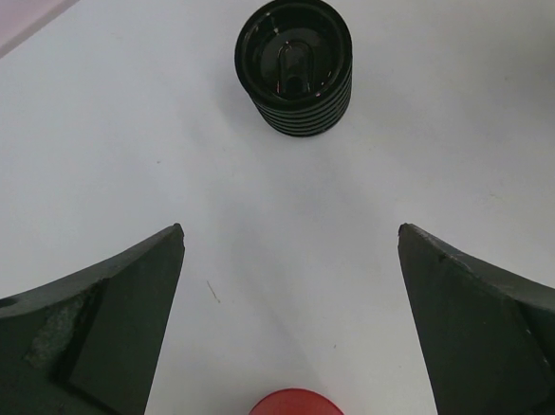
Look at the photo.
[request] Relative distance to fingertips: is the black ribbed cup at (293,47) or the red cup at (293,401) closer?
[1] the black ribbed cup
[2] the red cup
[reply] [1] the black ribbed cup
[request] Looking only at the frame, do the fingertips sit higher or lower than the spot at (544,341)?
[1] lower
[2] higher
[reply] [2] higher
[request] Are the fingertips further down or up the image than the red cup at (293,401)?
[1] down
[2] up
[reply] [2] up
